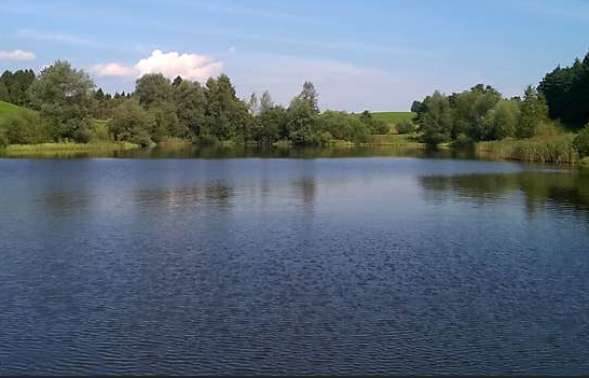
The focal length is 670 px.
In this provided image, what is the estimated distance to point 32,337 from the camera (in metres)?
12.5

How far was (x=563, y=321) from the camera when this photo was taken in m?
15.1

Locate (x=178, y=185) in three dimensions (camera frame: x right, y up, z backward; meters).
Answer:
(-7.45, 0.20, -42.35)

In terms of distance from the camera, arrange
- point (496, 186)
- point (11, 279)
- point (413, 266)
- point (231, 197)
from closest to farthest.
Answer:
point (11, 279), point (413, 266), point (231, 197), point (496, 186)

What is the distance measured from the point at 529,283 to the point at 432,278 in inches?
96.3

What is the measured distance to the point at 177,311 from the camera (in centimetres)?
1455

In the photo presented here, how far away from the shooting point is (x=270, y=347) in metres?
12.6

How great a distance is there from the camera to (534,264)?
68.2 ft

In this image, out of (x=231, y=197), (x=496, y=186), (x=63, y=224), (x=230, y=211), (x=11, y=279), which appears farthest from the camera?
(x=496, y=186)

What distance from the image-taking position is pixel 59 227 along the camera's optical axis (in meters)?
25.0

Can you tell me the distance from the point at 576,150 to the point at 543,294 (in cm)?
5489

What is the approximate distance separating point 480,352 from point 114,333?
22.6ft

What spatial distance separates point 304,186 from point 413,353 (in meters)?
30.8

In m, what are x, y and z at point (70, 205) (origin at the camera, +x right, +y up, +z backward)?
(-10.86, -0.81, -31.58)

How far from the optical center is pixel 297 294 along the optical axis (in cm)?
1633

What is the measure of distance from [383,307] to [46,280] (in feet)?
27.6

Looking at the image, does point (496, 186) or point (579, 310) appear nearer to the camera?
point (579, 310)

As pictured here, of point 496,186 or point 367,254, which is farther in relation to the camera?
point 496,186

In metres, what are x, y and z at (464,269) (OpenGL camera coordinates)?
(4.76, -2.27, -19.66)

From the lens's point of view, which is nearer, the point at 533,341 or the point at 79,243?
the point at 533,341

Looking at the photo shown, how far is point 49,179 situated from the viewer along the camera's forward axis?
45.0 m

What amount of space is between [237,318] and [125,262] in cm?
629
